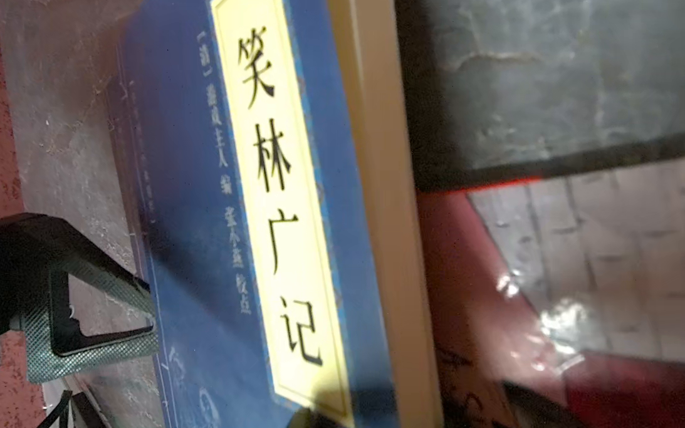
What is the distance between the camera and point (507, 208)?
7.8 cm

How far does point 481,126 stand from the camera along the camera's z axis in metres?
0.08

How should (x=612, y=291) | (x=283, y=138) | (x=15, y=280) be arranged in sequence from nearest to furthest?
(x=612, y=291) → (x=283, y=138) → (x=15, y=280)

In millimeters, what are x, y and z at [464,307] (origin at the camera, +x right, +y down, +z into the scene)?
(26, 18, 88)

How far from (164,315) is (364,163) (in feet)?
0.44

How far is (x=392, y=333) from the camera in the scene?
0.247 feet

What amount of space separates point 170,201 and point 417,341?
0.341 ft

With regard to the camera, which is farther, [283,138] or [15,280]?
[15,280]

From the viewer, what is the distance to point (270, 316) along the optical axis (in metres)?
0.10

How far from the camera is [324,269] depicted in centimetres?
8.3

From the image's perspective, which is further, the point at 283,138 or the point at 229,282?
the point at 229,282

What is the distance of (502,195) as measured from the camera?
78 millimetres

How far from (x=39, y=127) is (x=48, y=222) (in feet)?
0.76

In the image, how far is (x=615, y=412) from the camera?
0.07 meters

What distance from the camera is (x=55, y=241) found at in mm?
186

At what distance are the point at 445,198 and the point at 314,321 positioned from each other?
0.04 meters

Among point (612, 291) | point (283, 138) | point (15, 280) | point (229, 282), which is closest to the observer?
point (612, 291)

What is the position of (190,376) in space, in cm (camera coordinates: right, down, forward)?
(-5.4, 5.4, 15.9)

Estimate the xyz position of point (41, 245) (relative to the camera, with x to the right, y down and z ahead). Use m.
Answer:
(-0.123, 0.011, 0.184)

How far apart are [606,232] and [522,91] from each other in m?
0.03

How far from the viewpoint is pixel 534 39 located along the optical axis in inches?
2.88

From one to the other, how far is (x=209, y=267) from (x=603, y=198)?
0.341 feet

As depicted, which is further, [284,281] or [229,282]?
[229,282]
